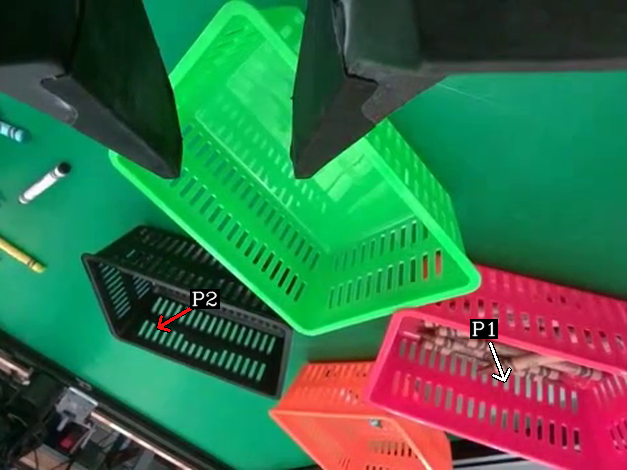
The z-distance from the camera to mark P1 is two hundred ninety-nine millimetres.
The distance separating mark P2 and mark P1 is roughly two hundred eighty-one millimetres.
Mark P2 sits three hundred seventy-five millimetres from the camera.
